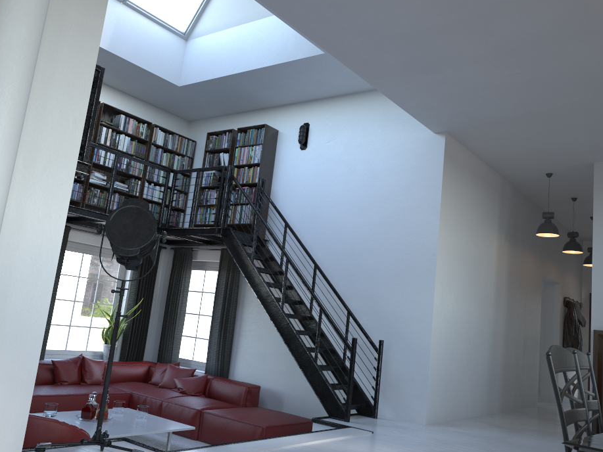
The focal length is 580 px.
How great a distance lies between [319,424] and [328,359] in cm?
115

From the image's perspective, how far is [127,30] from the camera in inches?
297

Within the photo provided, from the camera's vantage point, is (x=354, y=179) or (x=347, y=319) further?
(x=354, y=179)

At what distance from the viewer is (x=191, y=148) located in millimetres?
9423

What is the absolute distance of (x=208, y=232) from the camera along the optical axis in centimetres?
757

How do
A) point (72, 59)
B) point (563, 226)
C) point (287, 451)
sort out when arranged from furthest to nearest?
point (563, 226), point (287, 451), point (72, 59)

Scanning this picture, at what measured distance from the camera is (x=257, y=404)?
7536mm

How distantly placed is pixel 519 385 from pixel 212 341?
468cm

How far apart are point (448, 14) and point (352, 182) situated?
3359mm

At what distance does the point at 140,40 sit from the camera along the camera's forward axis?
7705 millimetres

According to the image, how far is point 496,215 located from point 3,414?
6.87 m

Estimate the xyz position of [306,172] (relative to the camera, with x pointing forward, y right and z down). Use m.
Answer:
(7.98, 0.07, -0.74)

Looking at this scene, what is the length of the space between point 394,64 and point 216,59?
3391mm

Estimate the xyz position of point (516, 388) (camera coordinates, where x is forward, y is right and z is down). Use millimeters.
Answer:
(8745, 3222, 2437)

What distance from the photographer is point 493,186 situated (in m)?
8.10

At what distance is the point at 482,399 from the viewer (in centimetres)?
762

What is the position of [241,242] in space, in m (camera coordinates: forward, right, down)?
(7.32, -0.76, 0.21)

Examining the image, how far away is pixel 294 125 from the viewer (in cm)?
829

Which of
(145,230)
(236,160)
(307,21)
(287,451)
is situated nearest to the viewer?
(145,230)

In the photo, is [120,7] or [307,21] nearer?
[307,21]

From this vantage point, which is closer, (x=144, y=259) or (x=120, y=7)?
(x=120, y=7)

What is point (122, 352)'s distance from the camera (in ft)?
28.3

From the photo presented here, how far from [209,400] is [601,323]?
4.80 meters
